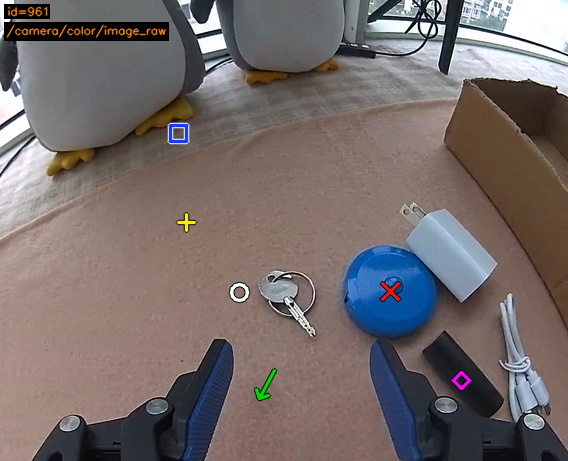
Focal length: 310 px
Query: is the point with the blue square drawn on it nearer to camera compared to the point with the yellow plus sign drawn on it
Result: no
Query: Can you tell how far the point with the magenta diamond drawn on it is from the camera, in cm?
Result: approximately 11.7 cm
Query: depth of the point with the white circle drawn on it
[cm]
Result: approximately 16.0 cm
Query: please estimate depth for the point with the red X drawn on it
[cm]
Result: approximately 14.4 cm
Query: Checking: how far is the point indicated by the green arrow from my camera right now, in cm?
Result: approximately 12.9 cm
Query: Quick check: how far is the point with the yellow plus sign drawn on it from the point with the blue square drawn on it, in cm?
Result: approximately 10.1 cm
